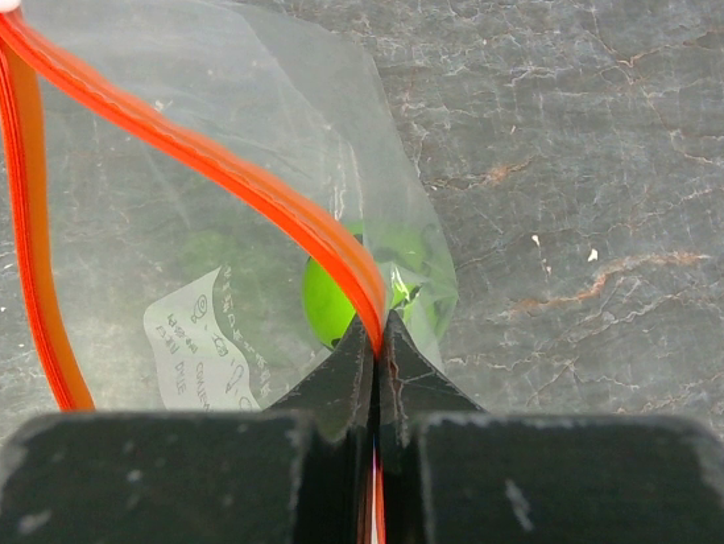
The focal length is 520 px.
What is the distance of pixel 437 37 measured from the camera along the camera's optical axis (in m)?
0.383

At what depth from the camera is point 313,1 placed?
0.374 meters

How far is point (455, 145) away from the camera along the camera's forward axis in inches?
14.86

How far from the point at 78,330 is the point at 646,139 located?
0.438m

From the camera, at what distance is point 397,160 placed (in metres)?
0.370

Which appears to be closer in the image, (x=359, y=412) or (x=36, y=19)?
(x=359, y=412)

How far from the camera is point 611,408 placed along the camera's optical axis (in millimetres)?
374

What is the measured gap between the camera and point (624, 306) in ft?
1.253

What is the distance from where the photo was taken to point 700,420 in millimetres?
381

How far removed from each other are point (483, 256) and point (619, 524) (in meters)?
0.351

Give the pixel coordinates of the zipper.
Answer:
(199, 156)

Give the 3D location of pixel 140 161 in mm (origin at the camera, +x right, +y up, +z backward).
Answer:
(-149, 74, -350)

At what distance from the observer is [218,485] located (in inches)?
1.28

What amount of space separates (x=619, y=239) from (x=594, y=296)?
0.163 feet

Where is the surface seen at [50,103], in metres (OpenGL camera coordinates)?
(-0.207, 0.112, -0.345)

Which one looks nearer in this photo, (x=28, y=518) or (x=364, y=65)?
(x=28, y=518)

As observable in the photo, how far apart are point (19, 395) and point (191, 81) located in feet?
0.762
